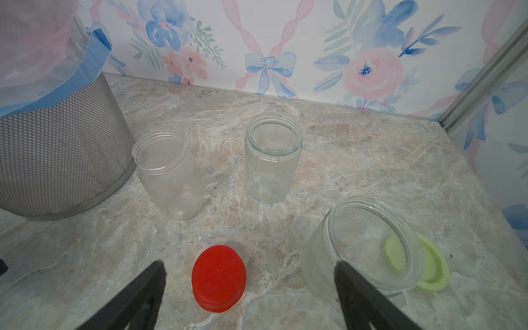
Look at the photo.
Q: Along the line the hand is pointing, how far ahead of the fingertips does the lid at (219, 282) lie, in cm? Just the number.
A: 8.4
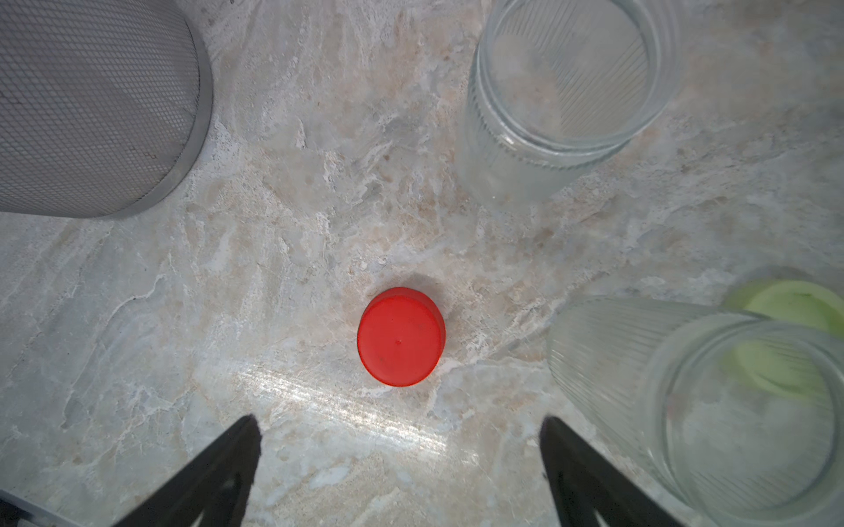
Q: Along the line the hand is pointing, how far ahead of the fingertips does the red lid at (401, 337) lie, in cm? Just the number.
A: 11.4
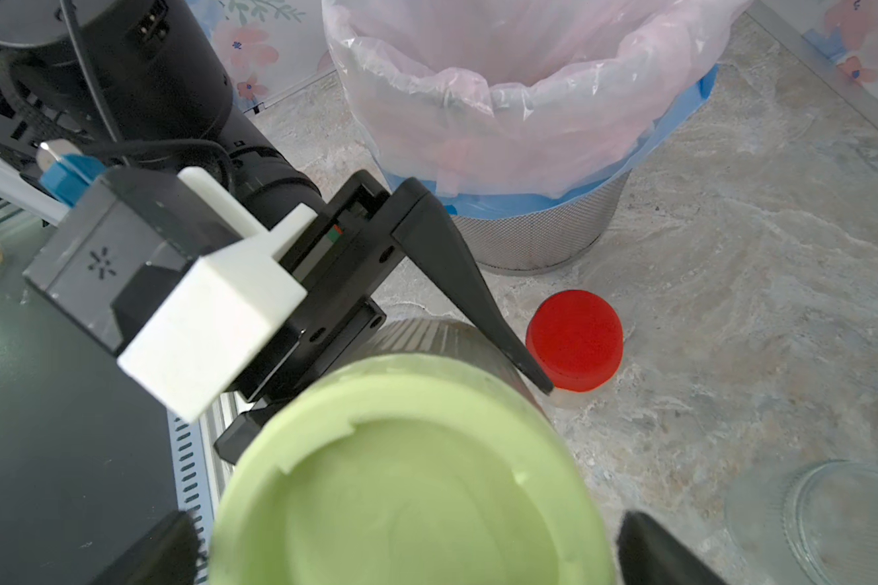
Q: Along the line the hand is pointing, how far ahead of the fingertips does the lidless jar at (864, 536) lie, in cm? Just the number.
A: 11.0
